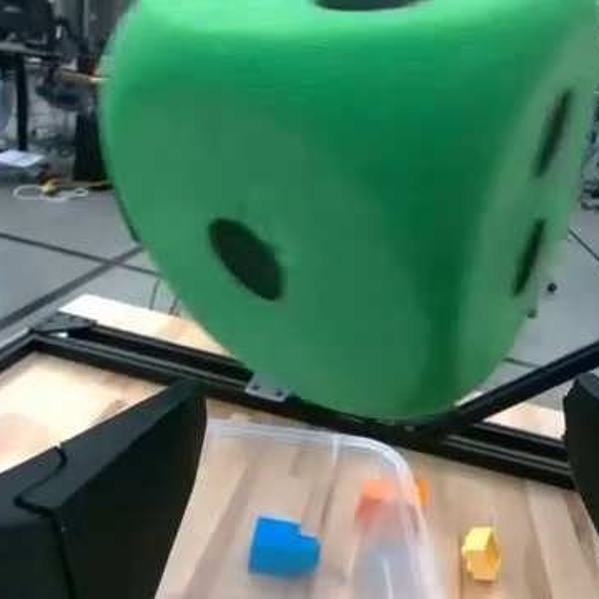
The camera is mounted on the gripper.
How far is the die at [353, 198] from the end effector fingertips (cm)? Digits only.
4.6

